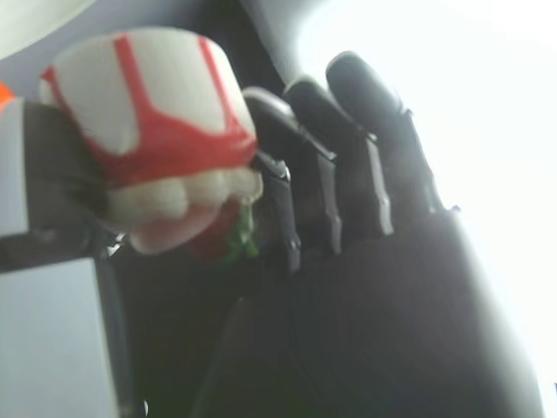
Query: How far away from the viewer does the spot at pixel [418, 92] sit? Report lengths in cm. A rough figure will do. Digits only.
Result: 37
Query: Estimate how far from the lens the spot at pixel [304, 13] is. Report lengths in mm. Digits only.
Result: 448
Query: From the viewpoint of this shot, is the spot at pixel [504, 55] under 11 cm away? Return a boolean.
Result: False
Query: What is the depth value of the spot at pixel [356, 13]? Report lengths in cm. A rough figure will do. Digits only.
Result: 37
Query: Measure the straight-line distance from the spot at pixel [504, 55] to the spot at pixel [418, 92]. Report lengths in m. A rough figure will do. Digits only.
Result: 0.10
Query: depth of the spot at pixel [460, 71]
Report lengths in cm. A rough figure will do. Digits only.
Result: 31
